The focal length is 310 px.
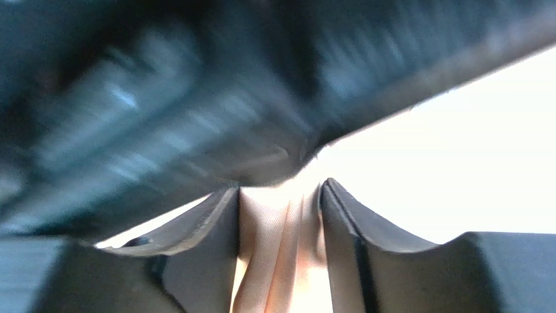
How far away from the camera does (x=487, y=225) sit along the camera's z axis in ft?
0.53

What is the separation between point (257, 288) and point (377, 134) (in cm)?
9.3

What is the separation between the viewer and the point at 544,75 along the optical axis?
157mm

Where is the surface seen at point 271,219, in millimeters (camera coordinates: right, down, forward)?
(-3, 28, 139)

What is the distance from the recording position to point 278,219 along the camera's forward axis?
140 millimetres

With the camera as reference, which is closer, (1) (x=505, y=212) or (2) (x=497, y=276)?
(2) (x=497, y=276)

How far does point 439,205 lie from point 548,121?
0.07 metres

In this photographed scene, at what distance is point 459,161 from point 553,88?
63mm

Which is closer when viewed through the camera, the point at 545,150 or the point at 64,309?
the point at 64,309

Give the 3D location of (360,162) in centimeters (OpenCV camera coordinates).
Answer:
(4.2, 0.3, 15.6)

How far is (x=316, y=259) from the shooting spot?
148 mm

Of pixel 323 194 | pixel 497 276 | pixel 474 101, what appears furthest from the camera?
pixel 474 101

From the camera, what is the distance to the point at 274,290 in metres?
0.14

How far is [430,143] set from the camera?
0.16 metres

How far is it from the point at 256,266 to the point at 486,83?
0.15m

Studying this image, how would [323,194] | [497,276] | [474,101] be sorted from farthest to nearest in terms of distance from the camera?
[474,101] → [323,194] → [497,276]

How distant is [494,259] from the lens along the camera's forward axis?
0.03 metres

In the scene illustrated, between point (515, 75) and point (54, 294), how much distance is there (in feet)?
0.66

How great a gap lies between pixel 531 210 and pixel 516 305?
0.17 m

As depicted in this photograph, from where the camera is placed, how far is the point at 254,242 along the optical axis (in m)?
0.14

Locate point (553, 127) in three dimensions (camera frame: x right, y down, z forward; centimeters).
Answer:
(14.5, -1.5, 15.9)

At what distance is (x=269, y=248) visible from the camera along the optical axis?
0.14 m
